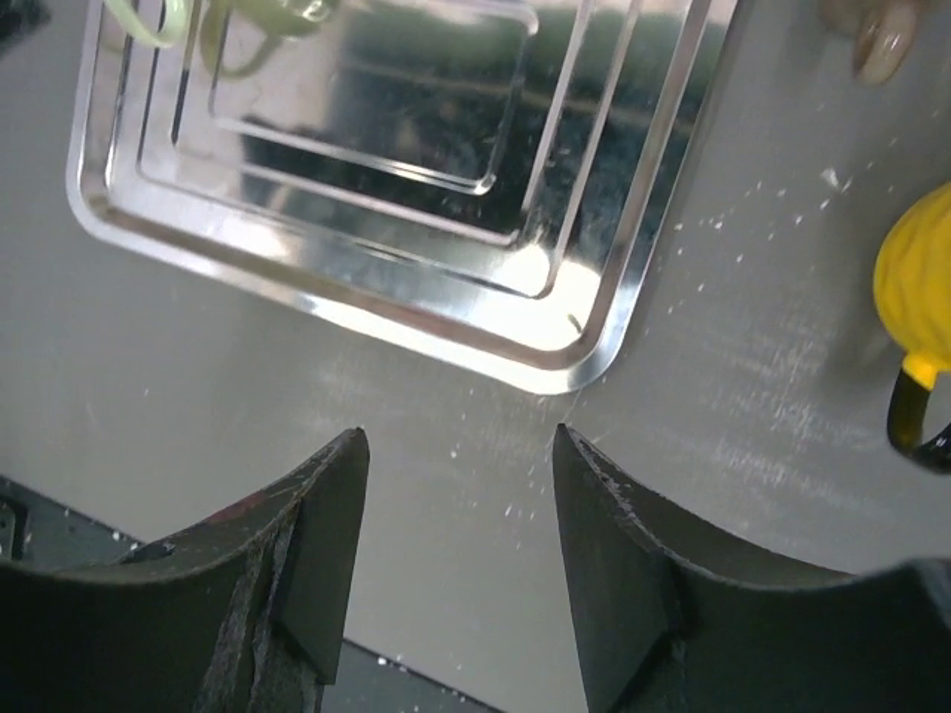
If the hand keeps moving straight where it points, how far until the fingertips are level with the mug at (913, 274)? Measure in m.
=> Looks like 0.075 m.
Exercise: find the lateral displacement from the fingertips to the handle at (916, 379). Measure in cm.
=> Close to 17.9 cm right.
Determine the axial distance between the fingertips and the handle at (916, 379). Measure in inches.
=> That'd be 2.4 in.
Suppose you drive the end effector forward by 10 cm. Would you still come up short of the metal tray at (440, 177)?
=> Yes
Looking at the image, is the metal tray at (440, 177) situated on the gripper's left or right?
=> Pretty sure it's left.
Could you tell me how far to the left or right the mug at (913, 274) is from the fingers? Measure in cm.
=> Just about 16.1 cm right.
